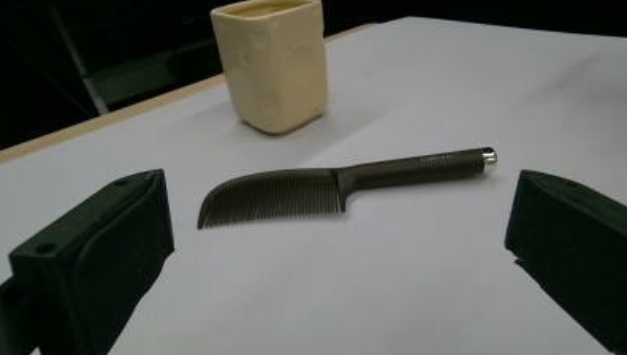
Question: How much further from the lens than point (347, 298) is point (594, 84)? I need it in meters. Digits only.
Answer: 0.179

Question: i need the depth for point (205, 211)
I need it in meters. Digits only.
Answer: 0.252

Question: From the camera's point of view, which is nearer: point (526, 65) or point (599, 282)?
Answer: point (599, 282)

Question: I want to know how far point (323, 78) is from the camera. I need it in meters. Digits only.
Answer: 0.337

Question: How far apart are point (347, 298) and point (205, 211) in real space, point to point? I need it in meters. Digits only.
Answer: 0.125

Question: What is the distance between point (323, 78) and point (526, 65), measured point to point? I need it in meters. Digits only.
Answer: 0.273

